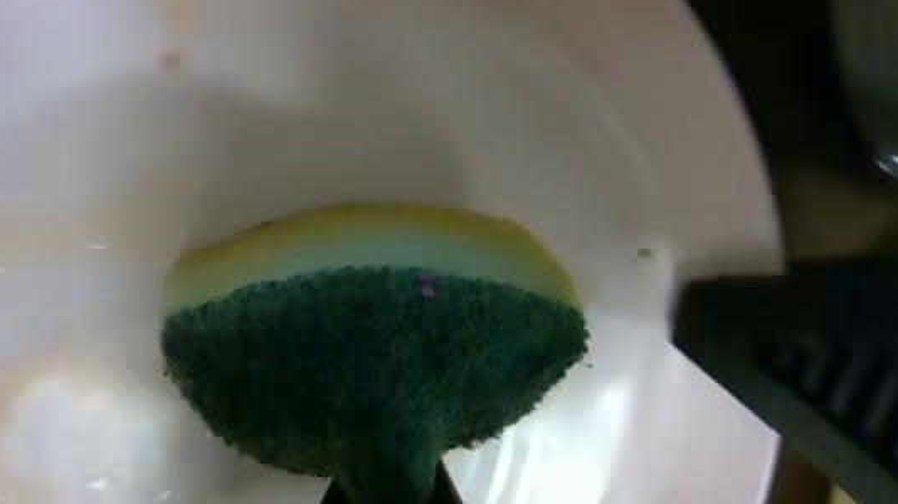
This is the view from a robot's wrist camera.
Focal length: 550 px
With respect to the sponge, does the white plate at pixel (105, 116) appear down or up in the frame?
up
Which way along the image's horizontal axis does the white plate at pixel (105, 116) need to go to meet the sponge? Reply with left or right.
right
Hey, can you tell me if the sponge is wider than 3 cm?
Yes
